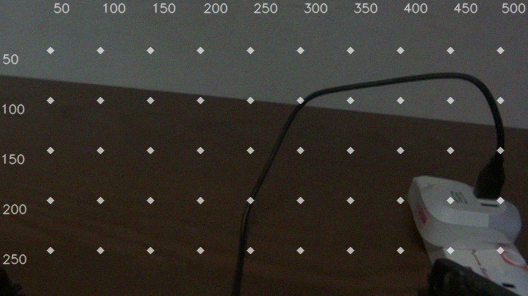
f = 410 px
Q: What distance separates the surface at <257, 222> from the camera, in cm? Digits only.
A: 37.2
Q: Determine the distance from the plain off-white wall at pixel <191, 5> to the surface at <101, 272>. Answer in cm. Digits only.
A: 40.1
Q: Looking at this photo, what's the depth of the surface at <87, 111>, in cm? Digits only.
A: 54.7
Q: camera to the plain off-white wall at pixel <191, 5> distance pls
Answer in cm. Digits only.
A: 57.0
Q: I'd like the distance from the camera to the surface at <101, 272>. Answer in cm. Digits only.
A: 30.4
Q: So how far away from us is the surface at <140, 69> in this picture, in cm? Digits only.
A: 62.2
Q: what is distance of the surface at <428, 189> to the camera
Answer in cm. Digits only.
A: 35.0
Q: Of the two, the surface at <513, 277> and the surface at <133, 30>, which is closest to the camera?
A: surface at <513, 277>
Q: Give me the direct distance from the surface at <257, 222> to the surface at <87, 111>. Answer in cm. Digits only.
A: 32.1
